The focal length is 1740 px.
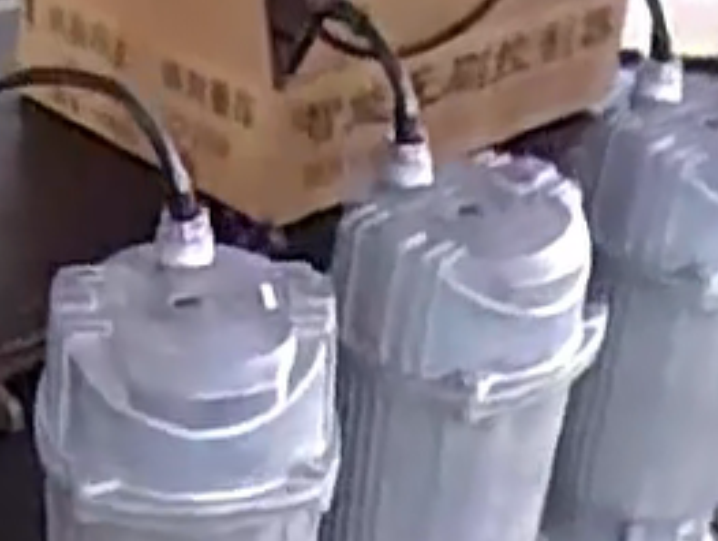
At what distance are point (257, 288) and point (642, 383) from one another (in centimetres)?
29.7

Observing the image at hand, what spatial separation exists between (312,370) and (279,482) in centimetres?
5.0

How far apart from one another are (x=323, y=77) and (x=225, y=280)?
1.893ft

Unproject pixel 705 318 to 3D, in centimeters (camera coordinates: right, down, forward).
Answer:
(18.2, 2.6, 93.9)

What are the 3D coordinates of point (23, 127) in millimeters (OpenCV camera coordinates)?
(-311, -133, 1598)

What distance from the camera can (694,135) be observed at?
0.965 m

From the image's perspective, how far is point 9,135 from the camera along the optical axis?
1.613m

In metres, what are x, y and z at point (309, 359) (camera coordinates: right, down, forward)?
(-0.021, 0.038, 0.739)

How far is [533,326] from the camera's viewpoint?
81.7cm

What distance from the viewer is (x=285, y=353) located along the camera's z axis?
0.727m

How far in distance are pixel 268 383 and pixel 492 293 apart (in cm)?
13.7

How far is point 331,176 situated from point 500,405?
0.731 m

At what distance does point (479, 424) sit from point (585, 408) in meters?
0.149

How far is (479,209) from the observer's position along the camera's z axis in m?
0.851

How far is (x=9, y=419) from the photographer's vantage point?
114.5cm

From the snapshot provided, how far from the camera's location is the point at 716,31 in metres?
1.742

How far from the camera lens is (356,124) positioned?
1452mm

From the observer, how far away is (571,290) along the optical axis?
0.832 m

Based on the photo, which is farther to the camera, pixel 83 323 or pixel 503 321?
pixel 503 321
